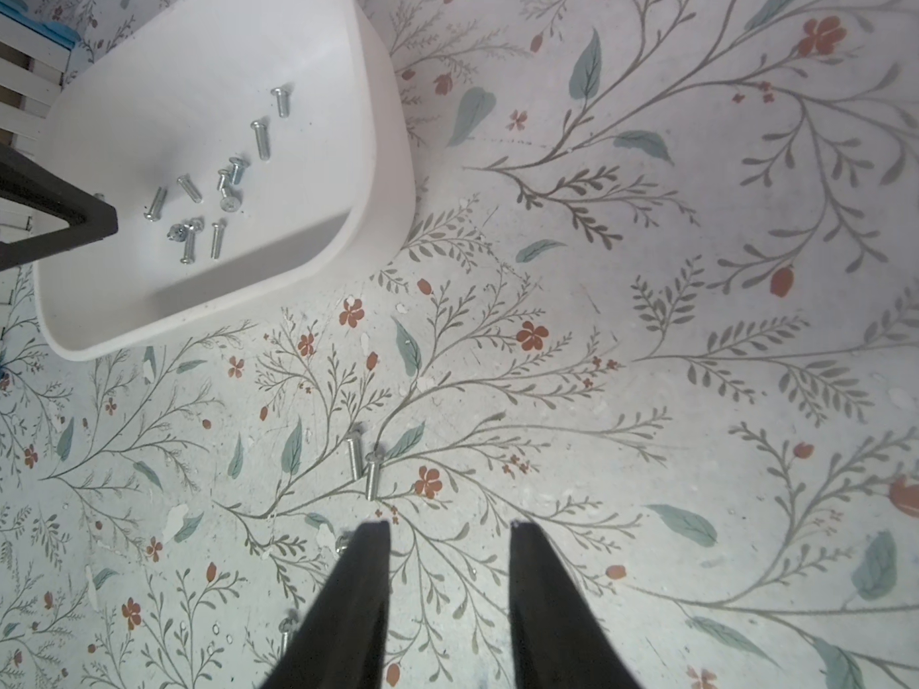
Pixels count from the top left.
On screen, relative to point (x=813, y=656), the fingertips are higher.
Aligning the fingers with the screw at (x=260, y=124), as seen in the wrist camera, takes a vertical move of 5cm up.
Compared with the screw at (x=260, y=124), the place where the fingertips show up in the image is lower.
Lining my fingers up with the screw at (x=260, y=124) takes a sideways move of 12cm left.
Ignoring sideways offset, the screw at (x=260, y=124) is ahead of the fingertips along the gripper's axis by 24cm.
